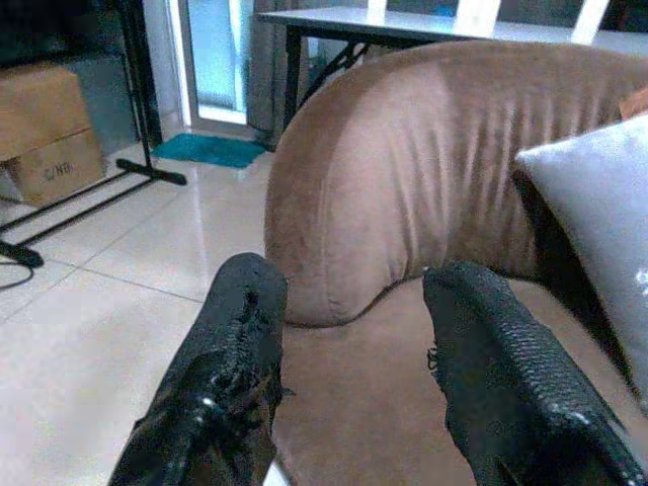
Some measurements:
sensor-to-pixel [326, 259] distance (inches)	20.4
sensor-to-pixel [644, 414] distance (inches)	18.1
sensor-to-pixel [584, 205] distance (inches)	21.1
sensor-to-pixel [28, 257] distance (inches)	48.8
sensor-to-pixel [506, 323] distance (inches)	2.7
